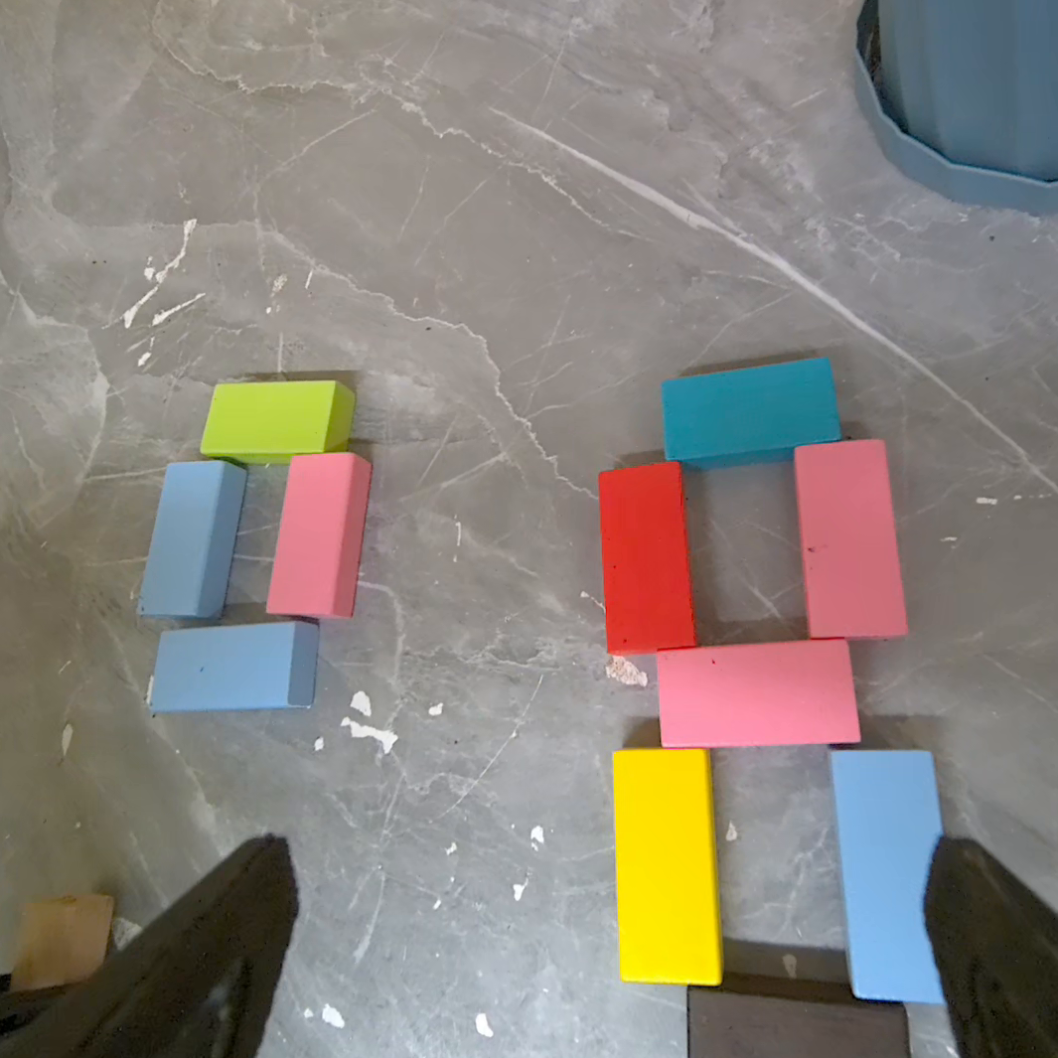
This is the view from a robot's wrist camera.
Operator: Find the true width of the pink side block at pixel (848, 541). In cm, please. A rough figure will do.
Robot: 3
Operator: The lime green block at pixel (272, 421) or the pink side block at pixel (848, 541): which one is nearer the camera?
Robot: pink side block
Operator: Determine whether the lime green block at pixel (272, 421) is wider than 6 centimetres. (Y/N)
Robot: N
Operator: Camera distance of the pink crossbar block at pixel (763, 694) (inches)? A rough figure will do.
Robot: 8
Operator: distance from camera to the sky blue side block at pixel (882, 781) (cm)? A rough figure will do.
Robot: 19
